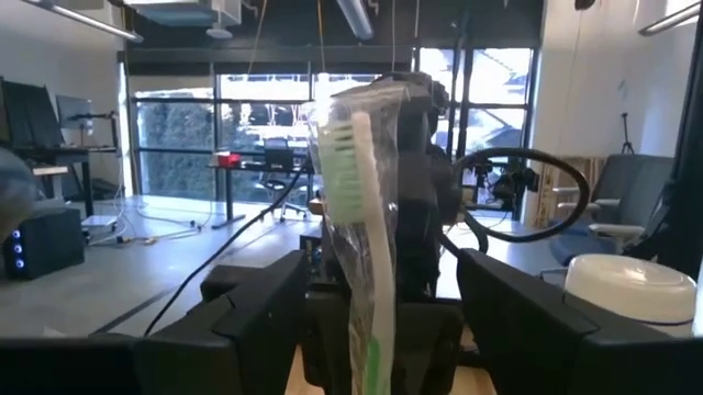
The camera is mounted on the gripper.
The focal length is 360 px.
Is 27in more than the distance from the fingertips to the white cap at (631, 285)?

Yes.

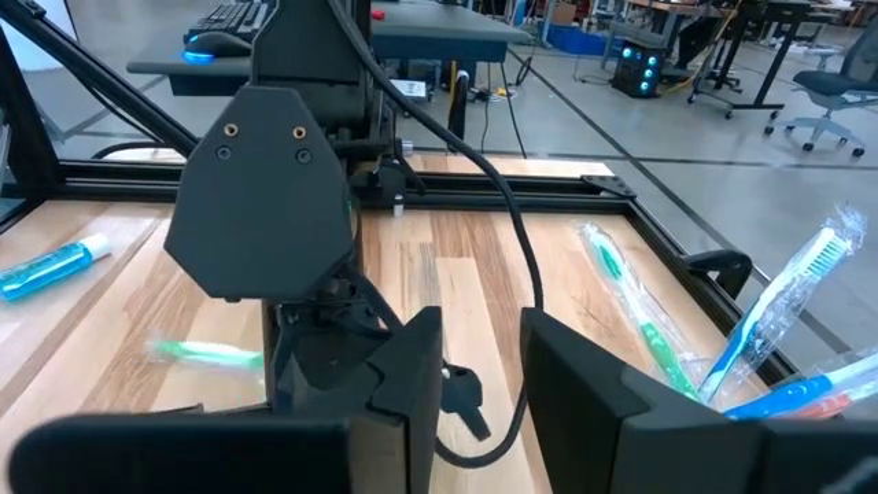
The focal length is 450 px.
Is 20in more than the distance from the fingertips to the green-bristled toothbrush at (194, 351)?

Yes.

